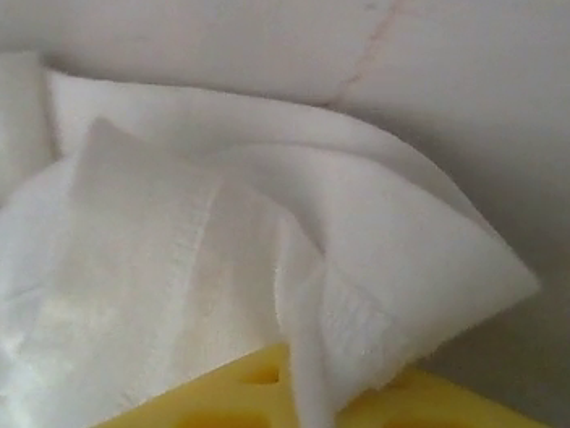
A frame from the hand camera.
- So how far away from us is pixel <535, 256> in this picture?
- About 9.0 centimetres.
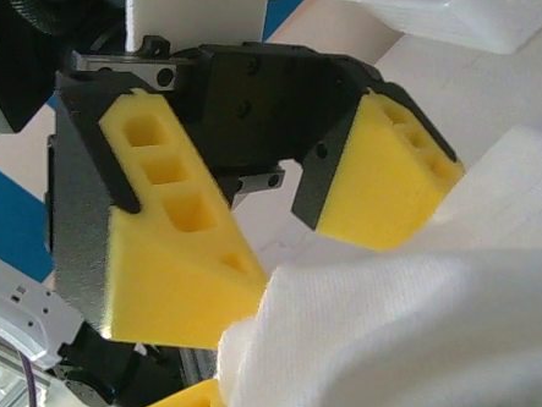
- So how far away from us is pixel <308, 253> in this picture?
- About 53.7 centimetres.
